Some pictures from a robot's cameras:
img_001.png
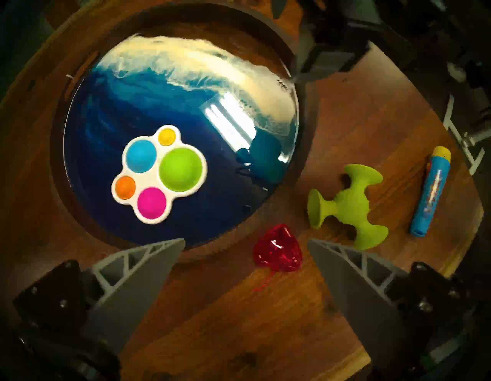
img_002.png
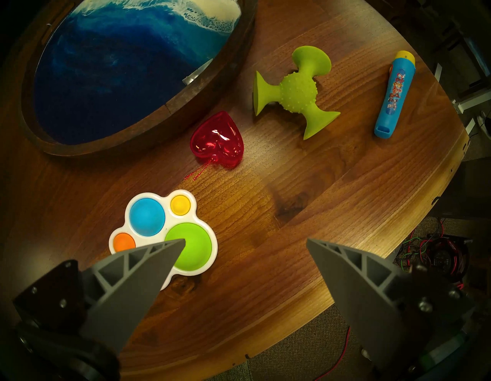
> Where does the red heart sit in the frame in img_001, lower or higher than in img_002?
lower
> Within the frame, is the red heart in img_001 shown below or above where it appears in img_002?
below
